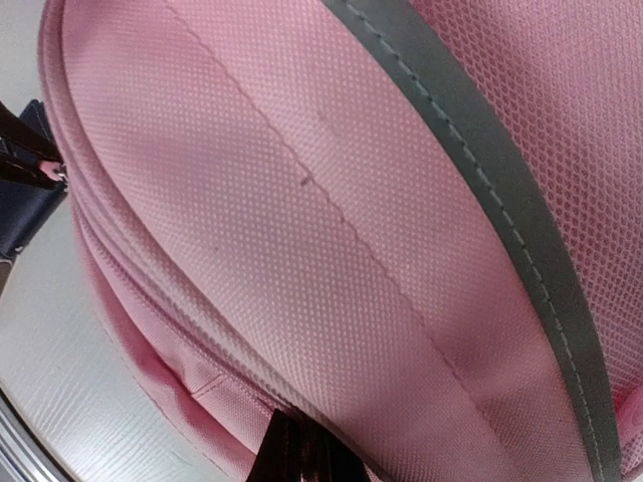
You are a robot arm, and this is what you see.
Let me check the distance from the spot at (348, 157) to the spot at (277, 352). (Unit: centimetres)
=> Approx. 4.9 centimetres
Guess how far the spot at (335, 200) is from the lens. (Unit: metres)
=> Approx. 0.076 metres
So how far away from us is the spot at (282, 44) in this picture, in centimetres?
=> Approx. 6.9 centimetres
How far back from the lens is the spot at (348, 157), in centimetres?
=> Approx. 7.4 centimetres
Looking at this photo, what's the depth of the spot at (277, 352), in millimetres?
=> Approx. 82 millimetres
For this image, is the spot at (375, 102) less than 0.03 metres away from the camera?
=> No
